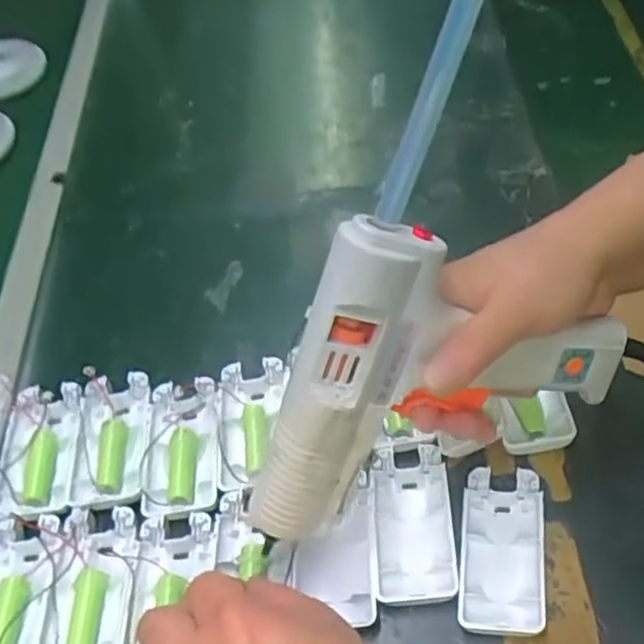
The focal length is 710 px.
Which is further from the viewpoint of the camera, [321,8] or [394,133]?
[321,8]

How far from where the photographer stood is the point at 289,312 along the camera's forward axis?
1.824ft

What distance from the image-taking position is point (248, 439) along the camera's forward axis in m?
0.45

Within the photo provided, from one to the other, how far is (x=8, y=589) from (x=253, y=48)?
0.58 meters

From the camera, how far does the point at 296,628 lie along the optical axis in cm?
30.6

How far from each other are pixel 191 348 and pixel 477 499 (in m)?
0.24

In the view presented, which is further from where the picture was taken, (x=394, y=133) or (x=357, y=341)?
(x=394, y=133)

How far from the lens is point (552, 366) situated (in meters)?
0.35

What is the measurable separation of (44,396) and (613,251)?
1.234 ft

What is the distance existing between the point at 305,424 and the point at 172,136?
0.46 metres

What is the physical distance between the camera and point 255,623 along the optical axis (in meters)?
0.30

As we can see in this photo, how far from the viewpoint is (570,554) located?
37.3 cm

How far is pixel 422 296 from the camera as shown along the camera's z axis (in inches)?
12.48

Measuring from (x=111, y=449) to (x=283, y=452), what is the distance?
0.16 m

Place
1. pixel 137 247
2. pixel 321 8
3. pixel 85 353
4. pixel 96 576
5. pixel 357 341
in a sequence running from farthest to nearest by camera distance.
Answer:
1. pixel 321 8
2. pixel 137 247
3. pixel 85 353
4. pixel 96 576
5. pixel 357 341

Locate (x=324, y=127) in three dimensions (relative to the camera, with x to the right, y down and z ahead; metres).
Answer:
(0.006, -0.170, 0.656)

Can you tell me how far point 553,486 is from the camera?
40.3cm

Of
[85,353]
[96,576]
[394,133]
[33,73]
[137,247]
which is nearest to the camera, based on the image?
[96,576]

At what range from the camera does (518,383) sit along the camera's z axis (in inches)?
14.00

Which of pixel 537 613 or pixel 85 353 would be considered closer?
pixel 537 613

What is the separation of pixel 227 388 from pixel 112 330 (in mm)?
105

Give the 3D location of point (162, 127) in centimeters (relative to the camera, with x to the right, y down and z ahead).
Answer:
(-15.1, -18.5, 74.1)

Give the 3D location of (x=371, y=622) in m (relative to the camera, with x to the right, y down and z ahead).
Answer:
(0.026, 0.160, 0.359)
